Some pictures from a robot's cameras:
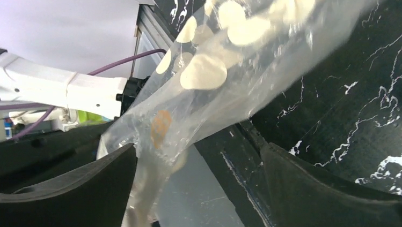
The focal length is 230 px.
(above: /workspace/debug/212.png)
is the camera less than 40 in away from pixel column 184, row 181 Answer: yes
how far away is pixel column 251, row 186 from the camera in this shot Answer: 14.9 in
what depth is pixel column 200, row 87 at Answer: 6.3 in
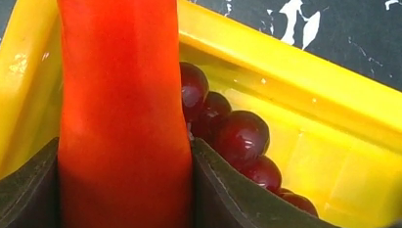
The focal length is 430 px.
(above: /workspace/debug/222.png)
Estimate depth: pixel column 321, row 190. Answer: 8.2 in
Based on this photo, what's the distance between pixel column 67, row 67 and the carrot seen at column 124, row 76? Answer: 0.6 in
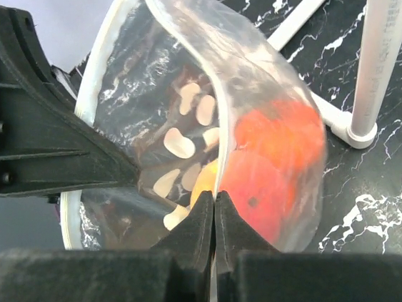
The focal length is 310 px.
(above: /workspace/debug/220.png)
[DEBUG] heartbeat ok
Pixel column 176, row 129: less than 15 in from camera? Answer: yes
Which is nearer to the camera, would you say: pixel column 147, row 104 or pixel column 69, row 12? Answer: pixel column 147, row 104
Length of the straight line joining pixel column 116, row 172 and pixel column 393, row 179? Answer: 13.5 in
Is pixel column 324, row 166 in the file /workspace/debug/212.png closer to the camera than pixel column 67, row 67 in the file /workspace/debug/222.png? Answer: no
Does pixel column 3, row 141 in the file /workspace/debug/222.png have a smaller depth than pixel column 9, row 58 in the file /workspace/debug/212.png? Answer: yes
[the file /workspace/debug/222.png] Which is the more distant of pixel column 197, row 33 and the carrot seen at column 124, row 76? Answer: pixel column 197, row 33
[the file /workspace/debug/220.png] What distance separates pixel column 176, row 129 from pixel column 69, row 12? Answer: 21.4 in
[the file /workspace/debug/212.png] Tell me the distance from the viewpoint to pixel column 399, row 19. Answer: 8.0 in
